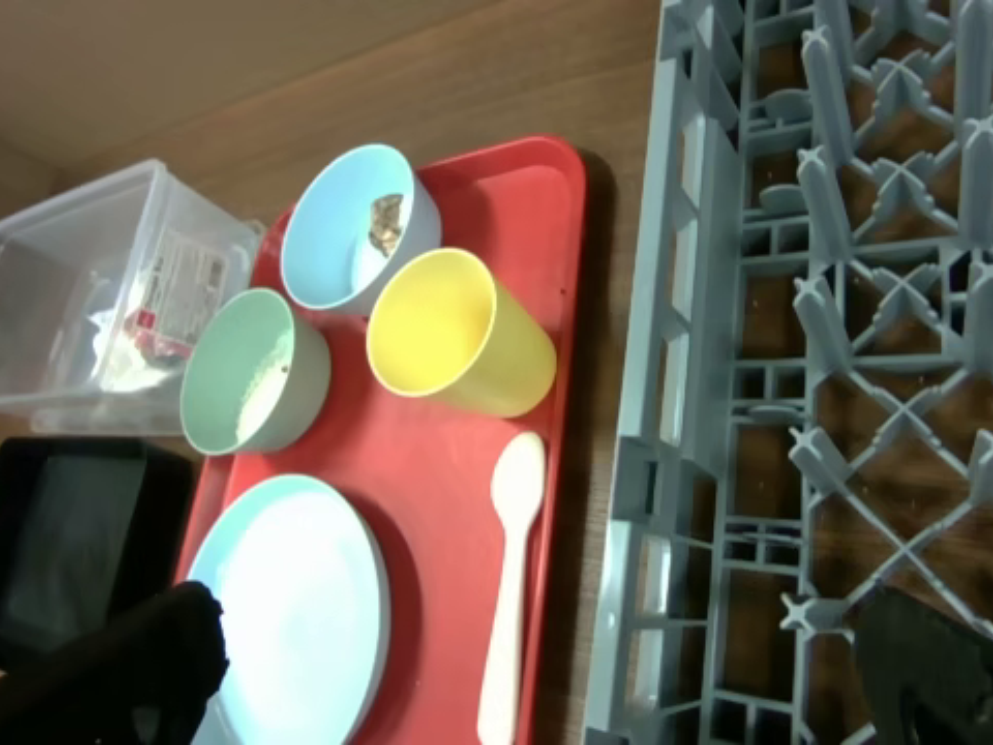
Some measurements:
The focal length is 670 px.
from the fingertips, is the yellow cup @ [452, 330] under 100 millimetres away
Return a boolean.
False

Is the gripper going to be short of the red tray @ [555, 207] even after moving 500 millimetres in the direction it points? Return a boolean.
False

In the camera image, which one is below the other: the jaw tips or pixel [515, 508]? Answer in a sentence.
The jaw tips appear below pixel [515, 508] in the camera image.

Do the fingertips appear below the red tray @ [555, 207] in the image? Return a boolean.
True.

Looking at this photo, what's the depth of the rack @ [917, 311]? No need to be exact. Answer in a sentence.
From the viewpoint of this photo, the rack @ [917, 311] is 276 millimetres away.

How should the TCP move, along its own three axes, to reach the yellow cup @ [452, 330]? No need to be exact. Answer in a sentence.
In the end effector's own frame, reaching the yellow cup @ [452, 330] takes a move of 48 millimetres left, 59 millimetres down and 267 millimetres forward.

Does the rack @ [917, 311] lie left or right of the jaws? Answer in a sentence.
To grasp the rack @ [917, 311], the jaws have to slide right.

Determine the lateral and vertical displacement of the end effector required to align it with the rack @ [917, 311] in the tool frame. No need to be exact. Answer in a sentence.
Aligning the claw with the rack @ [917, 311] in gripper coordinates takes 156 millimetres right and 21 millimetres down.

